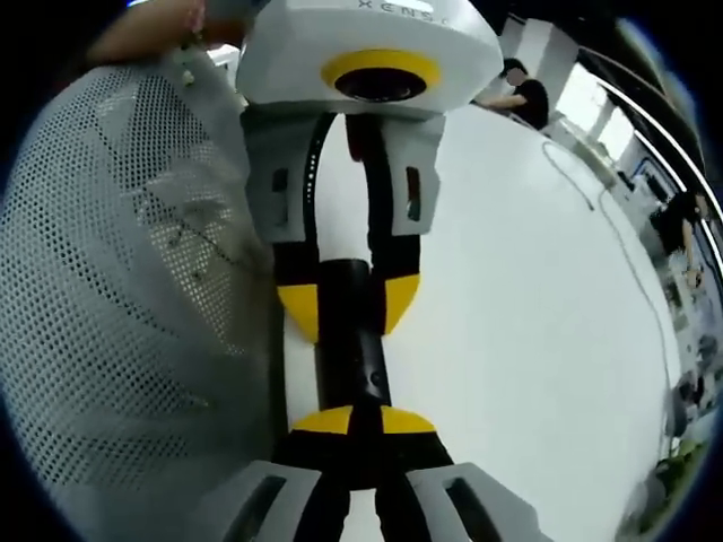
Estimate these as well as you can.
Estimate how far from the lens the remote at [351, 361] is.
The depth is 5 inches.
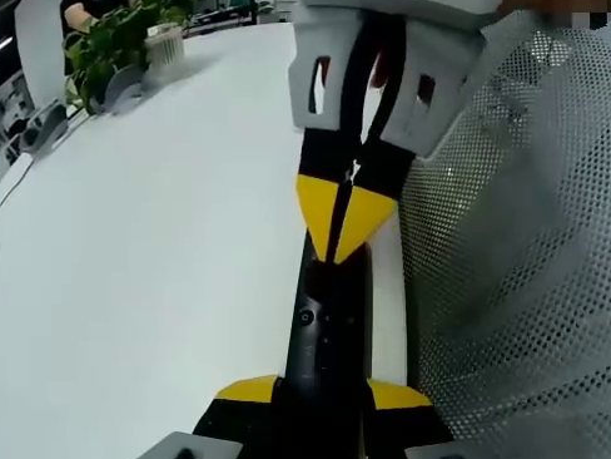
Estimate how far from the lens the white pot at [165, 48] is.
The depth is 16 inches.
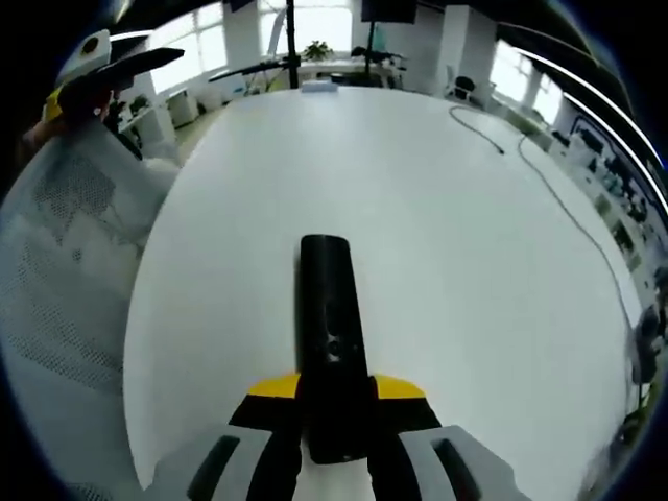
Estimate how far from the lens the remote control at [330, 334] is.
The depth is 5 inches.
